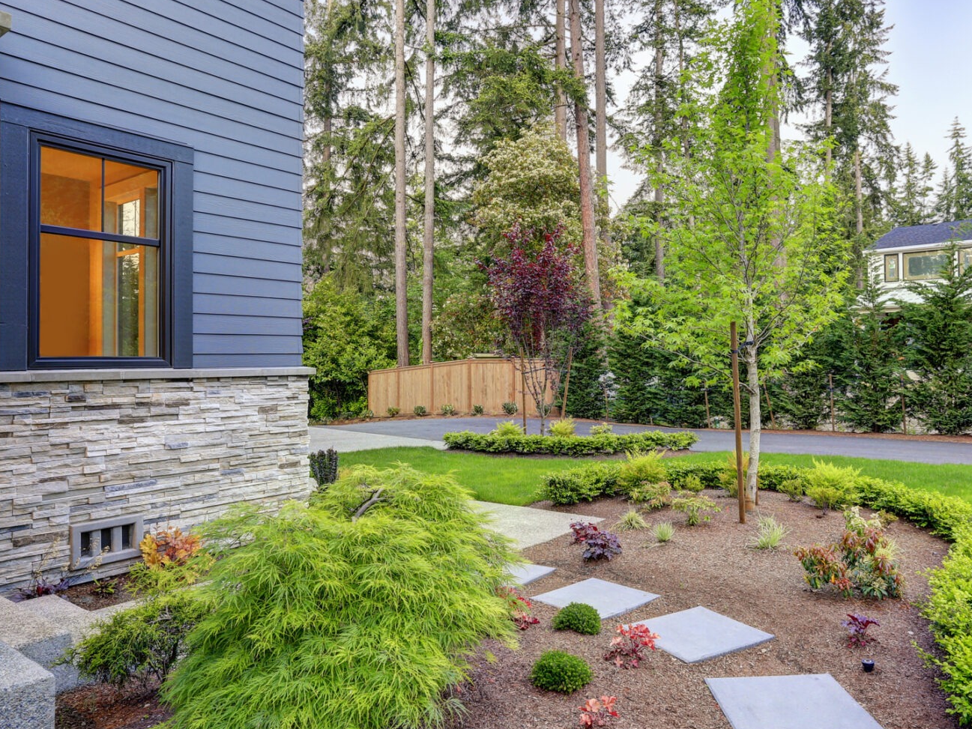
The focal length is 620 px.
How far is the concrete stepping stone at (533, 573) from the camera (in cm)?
420.7
